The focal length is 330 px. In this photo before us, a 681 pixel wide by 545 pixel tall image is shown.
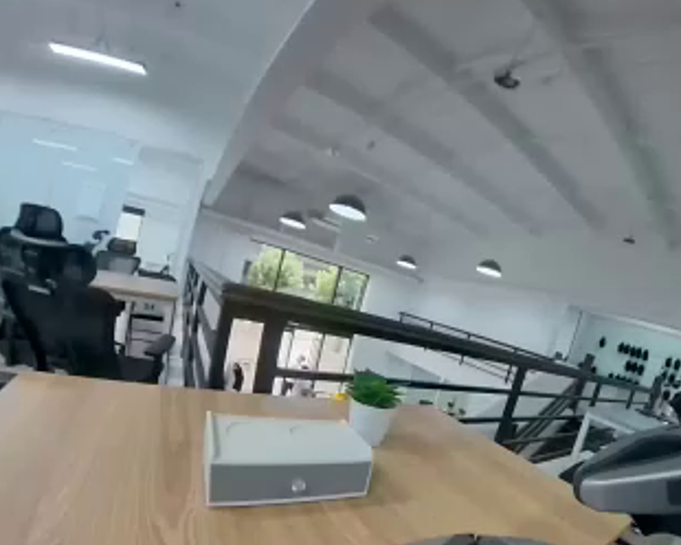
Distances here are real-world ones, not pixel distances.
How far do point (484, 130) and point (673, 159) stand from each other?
2.257 meters

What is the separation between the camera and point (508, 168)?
441.8 centimetres

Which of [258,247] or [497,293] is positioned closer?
[497,293]

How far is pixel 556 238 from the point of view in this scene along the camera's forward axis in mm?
5260

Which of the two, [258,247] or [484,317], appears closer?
[484,317]

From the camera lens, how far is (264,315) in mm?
1072

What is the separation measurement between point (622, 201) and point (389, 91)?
340.8cm

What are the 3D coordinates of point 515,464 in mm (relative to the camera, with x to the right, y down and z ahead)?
(428, 492, 674)

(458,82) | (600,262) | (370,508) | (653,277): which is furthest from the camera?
(600,262)

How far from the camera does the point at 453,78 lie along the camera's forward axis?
3393 millimetres

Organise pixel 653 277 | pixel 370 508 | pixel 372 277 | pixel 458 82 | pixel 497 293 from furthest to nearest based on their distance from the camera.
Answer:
pixel 372 277 > pixel 497 293 > pixel 653 277 > pixel 458 82 > pixel 370 508

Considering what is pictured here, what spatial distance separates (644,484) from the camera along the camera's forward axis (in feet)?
0.357

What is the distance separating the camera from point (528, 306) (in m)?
5.235

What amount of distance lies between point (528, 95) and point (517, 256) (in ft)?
10.730

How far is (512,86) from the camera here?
2.234 m

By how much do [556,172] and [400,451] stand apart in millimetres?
4553

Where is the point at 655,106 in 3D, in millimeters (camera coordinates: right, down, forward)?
(2629, -1835, 2196)

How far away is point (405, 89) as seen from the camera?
3.880m

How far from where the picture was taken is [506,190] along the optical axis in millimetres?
4918

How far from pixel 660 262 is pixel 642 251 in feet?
1.193

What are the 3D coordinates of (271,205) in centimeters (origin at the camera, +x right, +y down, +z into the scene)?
(-139.0, -134.0, 726.1)

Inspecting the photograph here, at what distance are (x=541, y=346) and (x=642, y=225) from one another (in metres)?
2.643

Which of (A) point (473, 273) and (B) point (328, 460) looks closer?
(B) point (328, 460)
